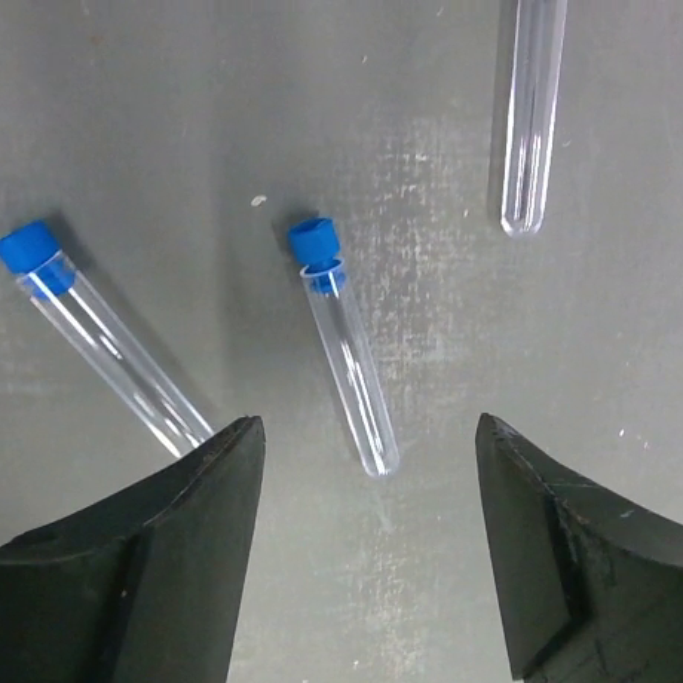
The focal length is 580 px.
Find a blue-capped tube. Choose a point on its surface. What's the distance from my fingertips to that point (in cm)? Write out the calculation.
Where the fingertips would meet: at (367, 432), depth ≈ 14.9 cm
Blue-capped tube: at (57, 288), depth ≈ 14.2 cm
Ahead = object depth - fingertip depth = 14.2 - 14.9 = -0.7 cm
Right of the fingertips ≈ -7.7 cm
Down from the fingertips ≈ -3.6 cm
Total distance = √(ahead² + right² + down²) = √((-0.7)² + (-7.7)² + (-3.6)²) = 8.5 cm
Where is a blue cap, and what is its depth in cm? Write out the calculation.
Location: (315, 244)
Opposite edges: (306, 220), (323, 269)
Apparent span = √((323 - 306)² + (269 - 220)²) = 52 px
Physical span ≈ 1.4 cm
Distance from the camera = focal length × physical span / apparent span = 580 × 1.4 / 52 = 15.6 cm
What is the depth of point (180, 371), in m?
0.169
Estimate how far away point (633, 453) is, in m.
0.239
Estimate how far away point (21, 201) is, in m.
0.141
